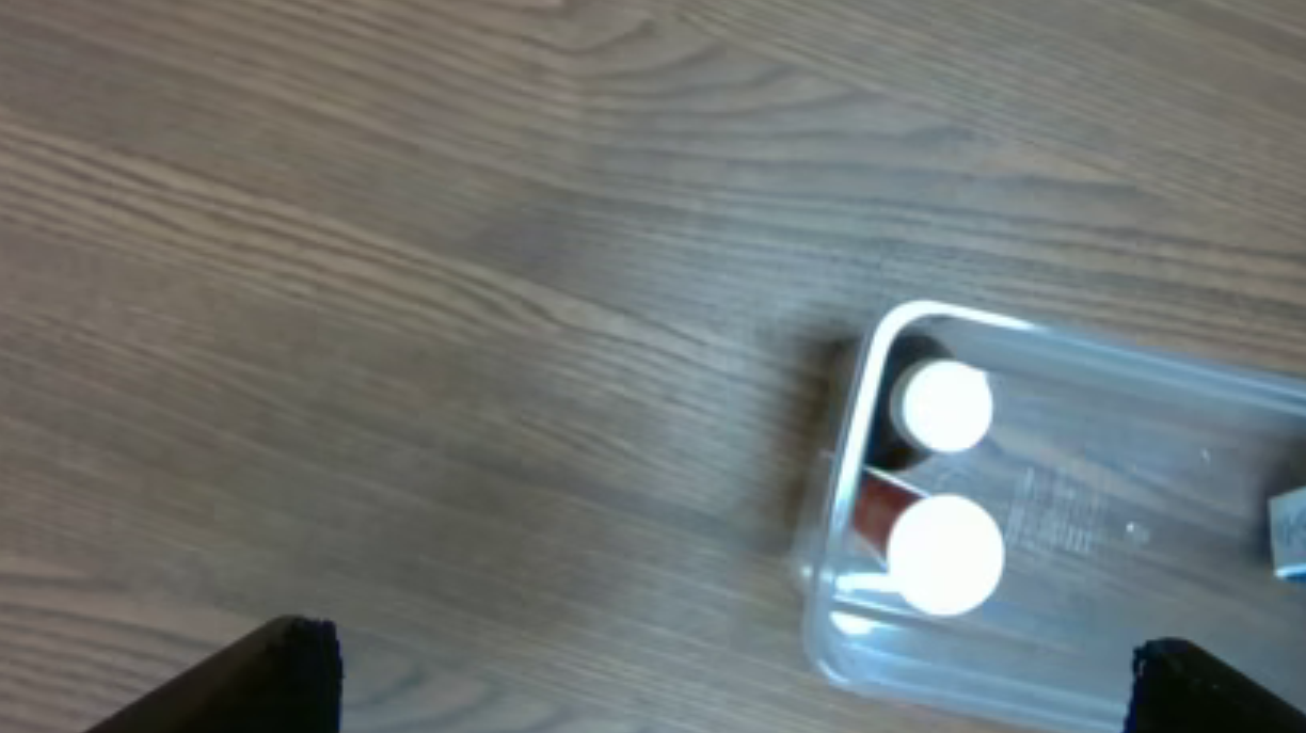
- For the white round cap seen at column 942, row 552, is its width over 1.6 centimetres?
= Yes
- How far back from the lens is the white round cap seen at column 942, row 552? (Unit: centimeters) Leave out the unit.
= 30.0
